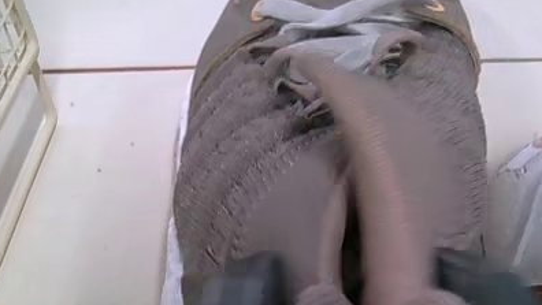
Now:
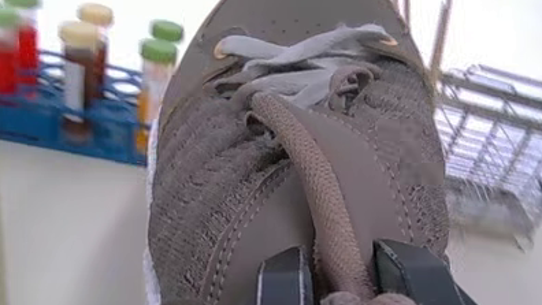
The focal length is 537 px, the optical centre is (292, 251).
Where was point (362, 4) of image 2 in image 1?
moved
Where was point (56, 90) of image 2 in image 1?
out of view
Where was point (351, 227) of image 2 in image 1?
moved
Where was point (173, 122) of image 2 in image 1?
moved
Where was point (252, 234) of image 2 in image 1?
moved
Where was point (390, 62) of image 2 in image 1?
moved
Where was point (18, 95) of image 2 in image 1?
out of view
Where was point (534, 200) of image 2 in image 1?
out of view
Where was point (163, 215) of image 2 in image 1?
moved
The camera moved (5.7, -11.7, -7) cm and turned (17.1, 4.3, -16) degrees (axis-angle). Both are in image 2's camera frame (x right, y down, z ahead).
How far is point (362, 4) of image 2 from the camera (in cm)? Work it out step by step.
Match in image 1: it moved, so can't triangulate
Depth by eye ≈ 19.8 cm
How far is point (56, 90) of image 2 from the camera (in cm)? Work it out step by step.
Match in image 1: out of view, so can't triangulate
Depth by eye ≈ 51.0 cm
